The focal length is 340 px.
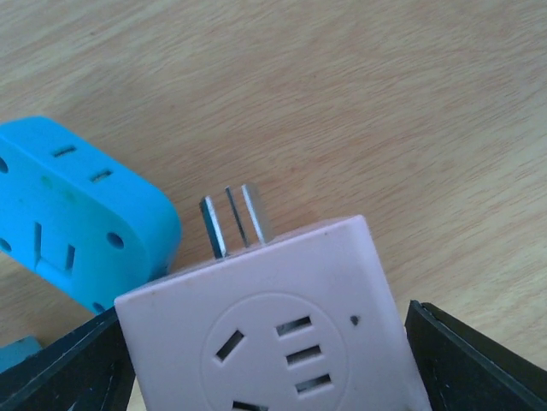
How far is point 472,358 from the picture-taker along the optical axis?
65 millimetres

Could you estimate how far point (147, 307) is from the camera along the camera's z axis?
7.2 cm

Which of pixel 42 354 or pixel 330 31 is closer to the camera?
pixel 42 354

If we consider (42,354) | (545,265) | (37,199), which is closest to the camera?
(42,354)

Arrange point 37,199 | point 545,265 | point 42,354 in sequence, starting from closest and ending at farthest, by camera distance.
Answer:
point 42,354
point 37,199
point 545,265

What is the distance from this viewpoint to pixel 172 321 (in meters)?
0.07

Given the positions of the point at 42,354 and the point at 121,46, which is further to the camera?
the point at 121,46

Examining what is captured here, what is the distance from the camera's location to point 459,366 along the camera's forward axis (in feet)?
0.23

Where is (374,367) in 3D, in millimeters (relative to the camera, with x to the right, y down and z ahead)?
(22, 35, 71)

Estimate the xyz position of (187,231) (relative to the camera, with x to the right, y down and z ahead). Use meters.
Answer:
(-0.032, 0.011, 0.131)

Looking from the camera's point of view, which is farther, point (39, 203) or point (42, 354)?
point (39, 203)

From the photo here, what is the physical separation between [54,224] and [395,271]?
4.64 inches

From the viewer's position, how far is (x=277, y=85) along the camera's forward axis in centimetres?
13.6

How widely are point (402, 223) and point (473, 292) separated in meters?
0.04

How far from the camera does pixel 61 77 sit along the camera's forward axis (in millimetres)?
135

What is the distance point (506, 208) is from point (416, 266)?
4.3 cm

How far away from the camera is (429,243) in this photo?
0.430 feet

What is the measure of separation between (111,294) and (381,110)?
0.390 ft

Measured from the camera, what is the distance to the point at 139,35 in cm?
13.7

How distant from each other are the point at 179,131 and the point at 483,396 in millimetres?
123

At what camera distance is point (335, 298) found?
0.234 feet

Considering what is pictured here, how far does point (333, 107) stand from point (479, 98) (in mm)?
60

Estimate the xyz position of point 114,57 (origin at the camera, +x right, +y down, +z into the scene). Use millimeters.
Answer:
(-64, -59, 136)
